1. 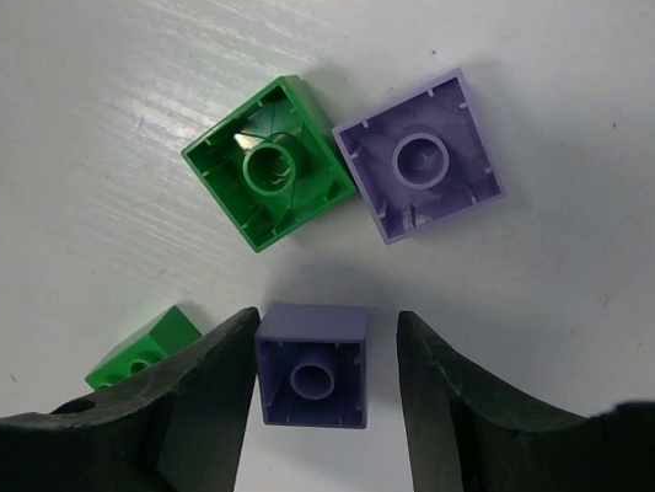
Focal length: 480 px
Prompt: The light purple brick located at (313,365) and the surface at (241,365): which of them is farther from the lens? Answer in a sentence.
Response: Comparing the surface at (241,365) and the light purple brick located at (313,365), the more distant object is the light purple brick located at (313,365).

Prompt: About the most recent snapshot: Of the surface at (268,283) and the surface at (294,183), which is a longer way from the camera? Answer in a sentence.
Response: Of the surface at (268,283) and the surface at (294,183), the more distant from the viewpoint is the surface at (268,283).

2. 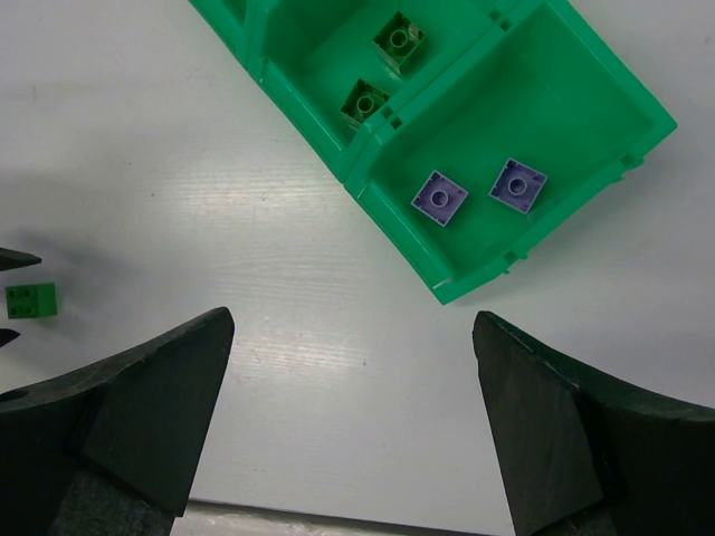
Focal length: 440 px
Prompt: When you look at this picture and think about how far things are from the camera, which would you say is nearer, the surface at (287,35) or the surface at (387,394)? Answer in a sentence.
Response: Checking the surface at (287,35) against the surface at (387,394), the one with less depth is the surface at (287,35).

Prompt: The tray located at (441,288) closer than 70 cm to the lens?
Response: Yes.

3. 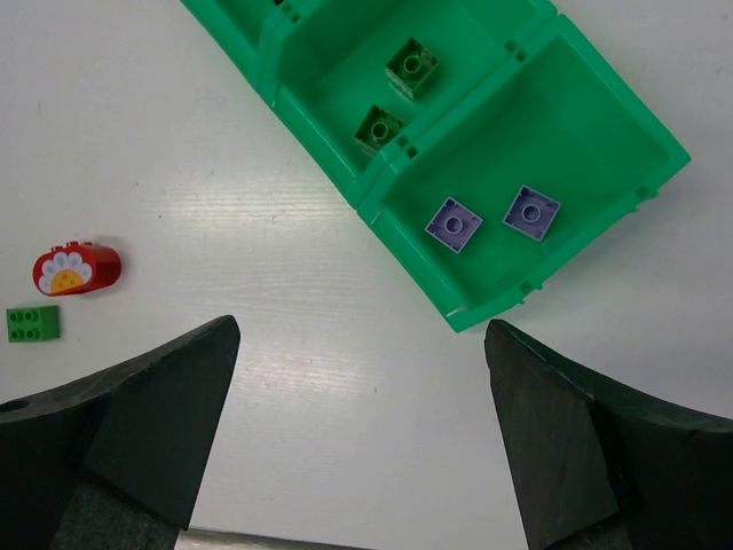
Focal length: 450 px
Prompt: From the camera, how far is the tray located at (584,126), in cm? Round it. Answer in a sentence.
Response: In this image, the depth of the tray located at (584,126) is roughly 32 cm.

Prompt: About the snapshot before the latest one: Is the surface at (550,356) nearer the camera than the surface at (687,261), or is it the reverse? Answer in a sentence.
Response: When the surface at (550,356) and the surface at (687,261) are compared by distance to the camera, the closer is the surface at (550,356).

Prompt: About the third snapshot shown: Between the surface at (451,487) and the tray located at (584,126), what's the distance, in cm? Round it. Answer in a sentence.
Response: As the crow flies, the surface at (451,487) to the tray located at (584,126) is 30 cm.

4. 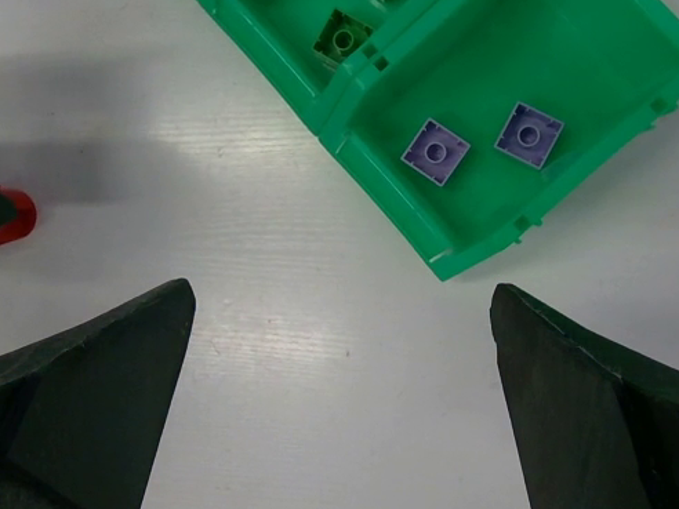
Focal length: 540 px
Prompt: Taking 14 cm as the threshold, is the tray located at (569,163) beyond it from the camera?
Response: Yes.

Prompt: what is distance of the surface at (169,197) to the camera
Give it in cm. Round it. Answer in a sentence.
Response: Looking through the camera, the surface at (169,197) is about 39 cm away.

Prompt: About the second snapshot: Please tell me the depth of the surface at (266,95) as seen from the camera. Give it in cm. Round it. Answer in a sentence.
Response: The surface at (266,95) appears at a camera distance of 38 cm.

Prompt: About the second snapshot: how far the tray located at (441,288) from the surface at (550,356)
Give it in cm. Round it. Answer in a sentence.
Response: Measured point to point, the tray located at (441,288) and the surface at (550,356) are 22 cm apart.

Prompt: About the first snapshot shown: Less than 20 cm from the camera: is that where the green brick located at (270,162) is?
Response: Yes.

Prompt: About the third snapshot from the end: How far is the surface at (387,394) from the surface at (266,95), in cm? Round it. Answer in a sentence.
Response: A string stretched from the surface at (387,394) to the surface at (266,95) would measure 28 cm.

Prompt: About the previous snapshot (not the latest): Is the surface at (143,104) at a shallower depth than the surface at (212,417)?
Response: No.

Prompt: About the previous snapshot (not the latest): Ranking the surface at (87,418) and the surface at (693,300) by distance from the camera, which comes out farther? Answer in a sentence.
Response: Depth comparison of the surface at (87,418) and the surface at (693,300): the farther is the surface at (693,300).

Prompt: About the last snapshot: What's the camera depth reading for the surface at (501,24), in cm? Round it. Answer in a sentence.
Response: The z-distance from the camera to the surface at (501,24) is 33 cm.

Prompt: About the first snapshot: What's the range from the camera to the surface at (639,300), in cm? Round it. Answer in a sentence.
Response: Seen from the camera, the surface at (639,300) lies at a depth of 14 cm.

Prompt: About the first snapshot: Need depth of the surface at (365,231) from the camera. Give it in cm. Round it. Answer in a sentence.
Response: Looking through the camera, the surface at (365,231) is about 14 cm away.

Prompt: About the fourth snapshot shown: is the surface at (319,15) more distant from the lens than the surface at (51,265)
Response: No.

